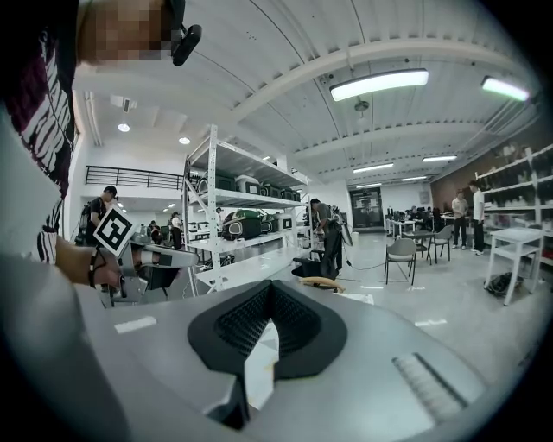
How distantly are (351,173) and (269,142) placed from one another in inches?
130.93

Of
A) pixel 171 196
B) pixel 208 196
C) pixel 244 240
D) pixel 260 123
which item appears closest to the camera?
pixel 208 196

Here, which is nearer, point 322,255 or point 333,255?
point 333,255

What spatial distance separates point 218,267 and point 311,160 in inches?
146.20

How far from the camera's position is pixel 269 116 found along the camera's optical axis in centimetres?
184.7

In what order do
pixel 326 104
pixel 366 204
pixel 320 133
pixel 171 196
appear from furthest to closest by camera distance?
pixel 171 196 > pixel 366 204 > pixel 320 133 > pixel 326 104

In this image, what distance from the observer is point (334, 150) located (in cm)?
273.0

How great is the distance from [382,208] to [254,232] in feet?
16.888

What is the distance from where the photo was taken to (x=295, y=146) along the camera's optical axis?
2.838m

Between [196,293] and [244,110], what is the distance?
2361 mm

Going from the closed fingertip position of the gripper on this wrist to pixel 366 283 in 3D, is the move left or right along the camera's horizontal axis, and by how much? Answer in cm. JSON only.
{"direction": "right", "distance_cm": 150.0}

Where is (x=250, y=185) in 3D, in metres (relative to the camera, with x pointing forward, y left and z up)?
(1.328, 0.264, 0.339)

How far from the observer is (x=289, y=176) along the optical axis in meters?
1.866

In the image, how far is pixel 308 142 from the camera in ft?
8.879

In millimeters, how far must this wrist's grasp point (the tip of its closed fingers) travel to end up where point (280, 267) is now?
1427

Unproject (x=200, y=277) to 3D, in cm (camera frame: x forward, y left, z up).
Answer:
(111.5, 73.0, -58.9)

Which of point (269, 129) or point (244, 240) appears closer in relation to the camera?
point (244, 240)

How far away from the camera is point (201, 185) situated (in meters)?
1.018

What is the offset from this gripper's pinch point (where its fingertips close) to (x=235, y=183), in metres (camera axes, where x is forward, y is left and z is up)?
(1.147, 0.392, 0.395)

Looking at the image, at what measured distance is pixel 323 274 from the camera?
1.403 meters

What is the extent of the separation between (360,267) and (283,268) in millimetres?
1975

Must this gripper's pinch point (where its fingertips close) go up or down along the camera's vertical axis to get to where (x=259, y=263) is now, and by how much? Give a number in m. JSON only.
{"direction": "down", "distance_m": 0.522}

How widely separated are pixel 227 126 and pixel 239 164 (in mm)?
920

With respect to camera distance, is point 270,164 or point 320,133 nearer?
point 270,164

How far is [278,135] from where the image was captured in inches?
94.65

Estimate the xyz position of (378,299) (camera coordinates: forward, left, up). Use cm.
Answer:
(129.0, -137.1, -109.5)

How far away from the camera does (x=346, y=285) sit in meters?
1.850
